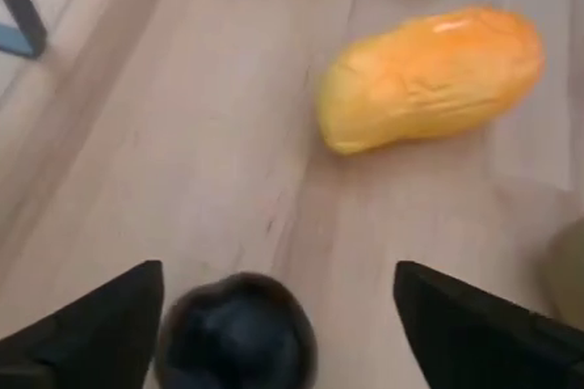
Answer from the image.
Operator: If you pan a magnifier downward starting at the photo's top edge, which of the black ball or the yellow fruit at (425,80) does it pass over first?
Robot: The yellow fruit.
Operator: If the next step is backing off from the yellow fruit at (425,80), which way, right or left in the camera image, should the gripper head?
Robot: Left.
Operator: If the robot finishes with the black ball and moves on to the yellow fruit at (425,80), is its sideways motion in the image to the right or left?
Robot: Right.
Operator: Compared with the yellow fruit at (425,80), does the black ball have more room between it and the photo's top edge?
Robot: Yes.
